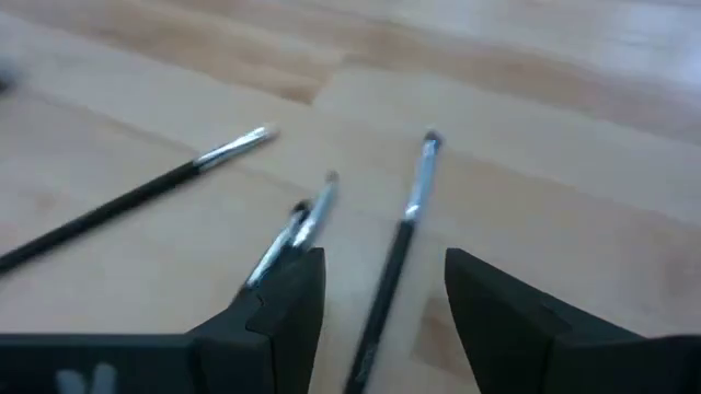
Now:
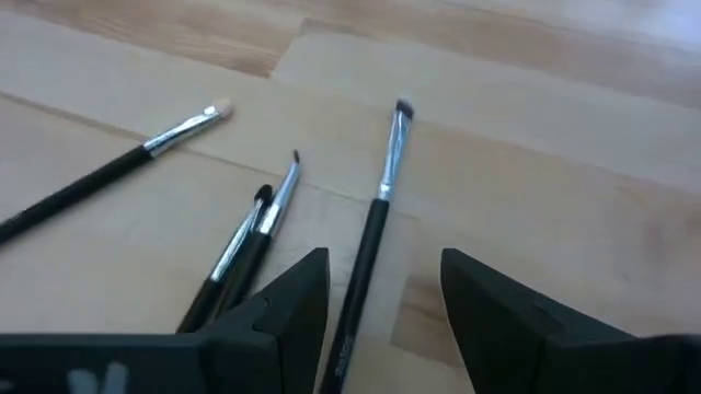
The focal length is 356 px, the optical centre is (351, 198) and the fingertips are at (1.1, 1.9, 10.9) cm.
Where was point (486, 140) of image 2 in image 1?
[511, 170]
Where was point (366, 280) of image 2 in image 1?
[390, 295]
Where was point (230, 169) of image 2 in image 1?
[271, 186]
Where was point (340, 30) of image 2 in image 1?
[377, 64]
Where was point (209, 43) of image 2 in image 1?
[259, 73]
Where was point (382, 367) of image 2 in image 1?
[402, 379]
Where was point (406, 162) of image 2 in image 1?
[434, 188]
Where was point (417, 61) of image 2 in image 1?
[448, 96]
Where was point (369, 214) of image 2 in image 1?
[395, 233]
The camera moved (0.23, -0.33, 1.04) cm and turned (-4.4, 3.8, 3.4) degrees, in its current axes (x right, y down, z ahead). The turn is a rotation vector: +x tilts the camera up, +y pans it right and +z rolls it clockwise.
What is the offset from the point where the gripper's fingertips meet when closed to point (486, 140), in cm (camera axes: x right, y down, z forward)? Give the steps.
Match in image 1: (511, 170)
Lens distortion: small
With the camera's turn undone = (511, 170) rotated by (4.4, -3.8, -3.4) degrees = (482, 135)
Shift in y = 135 - 140 = -5 px, too small to triangulate
Estimated depth ≈ 14.2 cm
Right of the camera = (x - centre x) * depth / focal length = (486 - 351) * 14.2 / 356 = 5.4 cm
Down from the camera = (y - centre y) * depth / focal length = (140 - 198) * 14.2 / 356 = -2.3 cm
From the fingertips = (right, down, depth) - fingertips = (5.4, -2.3, 14.2) - (1.1, 1.9, 10.9) = (4.3, -4.2, 3.3) cm
Between the fingers? no
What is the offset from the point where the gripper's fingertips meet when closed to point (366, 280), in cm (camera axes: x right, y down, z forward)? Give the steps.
Match in image 1: (390, 295)
Lens distortion: small
With the camera's turn undone = (390, 295) rotated by (4.4, -3.8, -3.4) degrees = (371, 264)
Shift in y = 264 - 280 = -16 px
Pixels from centre = 264 - 198 = 66 px
Depth = (focal length * move down - pixels from centre * move ahead) / shift = (356 * (-0.33) - 66 * 1.04) / (-16) = (-117.48 - 68.64) / (-16) = -186.12 / (-16) = 11.6 cm
Right of the camera = (x - centre x) * depth / focal length = (366 - 351) * 11.6 / 356 = 0.5 cm
Down from the camera = (y - centre y) * depth / focal length = (280 - 198) * 11.6 / 356 = 2.7 cm
From the fingertips = (right, down, depth) - fingertips = (0.5, 2.7, 11.6) - (1.1, 1.9, 10.9) = (-0.6, 0.8, 0.7) cm
Between the fingers? maybe
